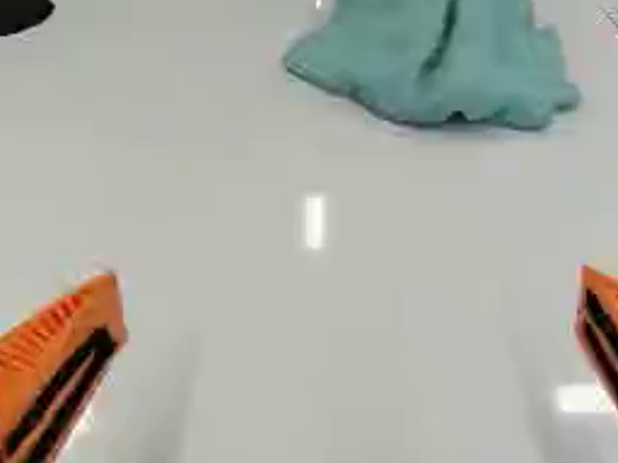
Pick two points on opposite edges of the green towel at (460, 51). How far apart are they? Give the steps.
Real size ~ 20.5 cm
Edge pixels: (333, 8), (577, 92)
Size in pixels = sqrt((577 - 333)**2 + (92 - 8)**2) = 258 px
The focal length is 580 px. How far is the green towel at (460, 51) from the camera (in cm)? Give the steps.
Depth = focal length * real size / size in pixels = 580 * 20.5 / 258 = 46.1 cm
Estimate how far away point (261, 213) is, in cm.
32.9
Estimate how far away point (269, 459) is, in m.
0.227
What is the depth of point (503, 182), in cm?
35.4
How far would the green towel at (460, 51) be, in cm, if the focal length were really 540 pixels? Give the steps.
Depth = focal length * real size / size in pixels = 540 * 20.5 / 258 = 42.9 cm
